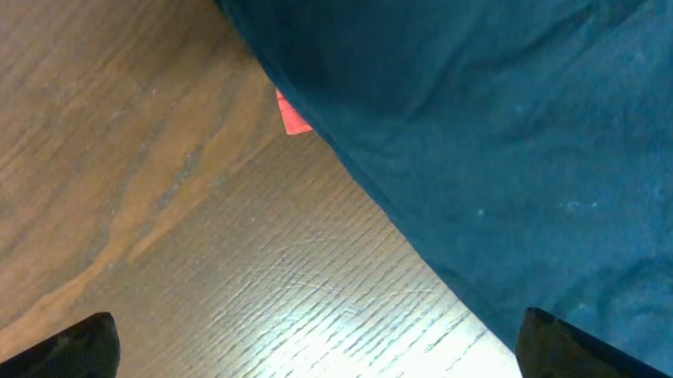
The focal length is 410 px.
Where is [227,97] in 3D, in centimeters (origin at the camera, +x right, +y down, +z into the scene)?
(-5.7, -4.8, 21.0)

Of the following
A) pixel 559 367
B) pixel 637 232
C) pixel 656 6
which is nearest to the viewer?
pixel 559 367

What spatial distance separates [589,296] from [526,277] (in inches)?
1.44

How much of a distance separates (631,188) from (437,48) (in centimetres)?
12.4

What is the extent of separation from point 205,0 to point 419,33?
0.11 m

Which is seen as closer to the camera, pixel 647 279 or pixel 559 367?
pixel 559 367

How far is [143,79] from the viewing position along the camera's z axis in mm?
208

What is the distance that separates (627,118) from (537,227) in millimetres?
69

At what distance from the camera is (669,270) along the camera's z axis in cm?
22.4

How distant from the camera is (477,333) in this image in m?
0.23

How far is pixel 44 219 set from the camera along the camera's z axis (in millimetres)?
214

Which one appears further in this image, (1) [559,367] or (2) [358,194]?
(2) [358,194]

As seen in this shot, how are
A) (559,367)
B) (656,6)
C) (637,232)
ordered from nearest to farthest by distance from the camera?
1. (559,367)
2. (656,6)
3. (637,232)

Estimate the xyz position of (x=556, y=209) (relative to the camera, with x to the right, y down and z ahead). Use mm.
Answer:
(114, 11, 217)

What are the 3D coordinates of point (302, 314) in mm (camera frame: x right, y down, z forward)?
(-19, 70, 223)

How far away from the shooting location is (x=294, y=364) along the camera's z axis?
22.6 cm

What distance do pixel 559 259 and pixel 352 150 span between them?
12.5cm

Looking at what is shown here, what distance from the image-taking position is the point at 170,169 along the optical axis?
213 millimetres

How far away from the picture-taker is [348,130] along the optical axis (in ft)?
0.69

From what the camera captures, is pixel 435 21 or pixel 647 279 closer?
pixel 435 21

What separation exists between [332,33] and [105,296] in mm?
189

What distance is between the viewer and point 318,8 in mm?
203

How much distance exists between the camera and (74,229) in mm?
215
